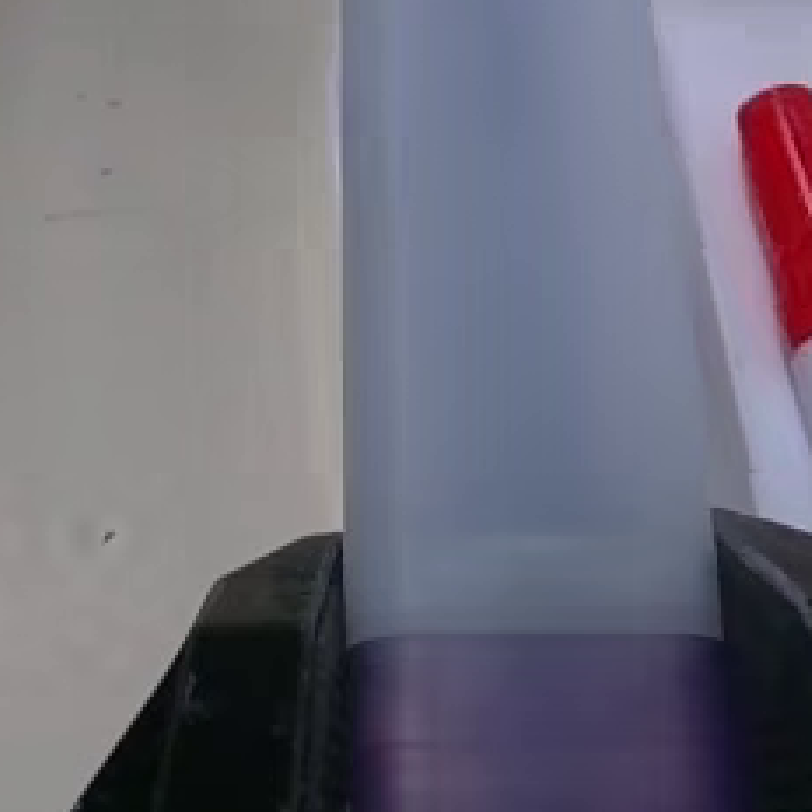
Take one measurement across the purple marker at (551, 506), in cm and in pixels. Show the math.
True size ≈ 2.3 cm
Edge pixels: (346, 508), (703, 505)
Apparent size = sqrt((703 - 346)^2 + (508 - 505)^2) = 357 px
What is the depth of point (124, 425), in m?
0.159
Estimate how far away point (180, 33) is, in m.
0.179
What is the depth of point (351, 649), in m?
0.086
